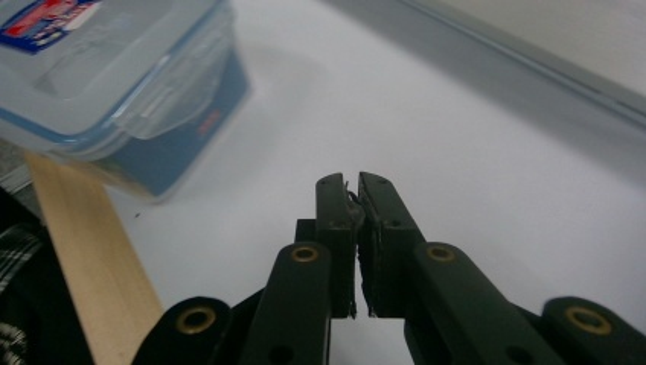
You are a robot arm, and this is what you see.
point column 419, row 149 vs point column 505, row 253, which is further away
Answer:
Point column 419, row 149.
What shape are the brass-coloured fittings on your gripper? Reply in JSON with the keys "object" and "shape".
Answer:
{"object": "brass-coloured fittings", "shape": "ring"}
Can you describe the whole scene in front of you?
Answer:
I'm looking down at a plain white surface with a wooden strip along its edge at the lower left. A clear plastic container with a lid and a blue and red label sits at the upper left, and my black gripper reaches in from the bottom. Some dark, partly patterned material is visible in the lower left corner.
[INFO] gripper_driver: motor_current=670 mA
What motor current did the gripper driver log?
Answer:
The gripper driver logged a motor current of 670 mA.
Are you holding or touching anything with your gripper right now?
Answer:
No, my gripper doesn't appear to be holding or touching any object.
